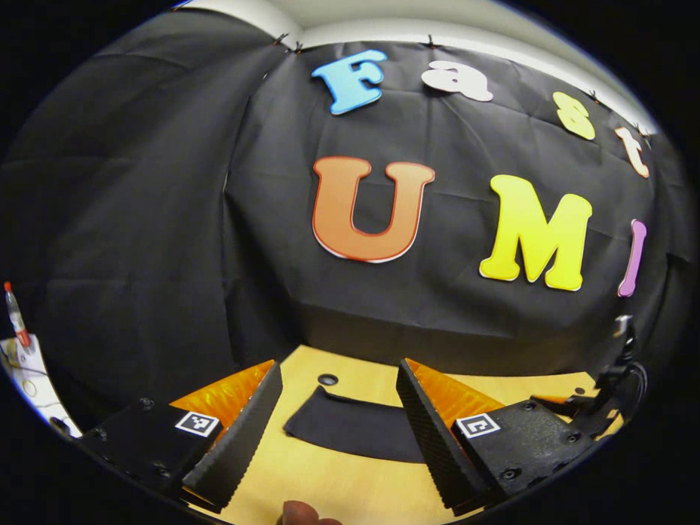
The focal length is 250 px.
Input: camera distance: the spot at pixel x=350, y=129 less than the spot at pixel x=141, y=256?
Output: No
Input: Depth to the spot at pixel x=382, y=308, please. Use centimeters.
Output: It's roughly 55.8 centimetres from the lens.
Input: What's the camera's distance to the spot at pixel x=266, y=279 (centimeters)?
Output: It's roughly 61.4 centimetres from the lens.
